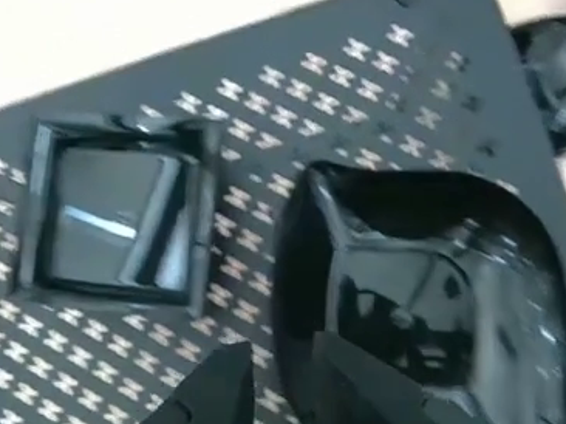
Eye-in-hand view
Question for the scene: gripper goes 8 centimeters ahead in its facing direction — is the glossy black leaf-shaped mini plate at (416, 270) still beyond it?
no
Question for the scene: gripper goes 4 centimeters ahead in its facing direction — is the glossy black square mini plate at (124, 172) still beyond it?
yes
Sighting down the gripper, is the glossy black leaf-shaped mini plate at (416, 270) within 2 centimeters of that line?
no
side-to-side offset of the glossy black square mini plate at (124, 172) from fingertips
45 millimeters left
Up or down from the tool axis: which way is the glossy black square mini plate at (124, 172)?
up
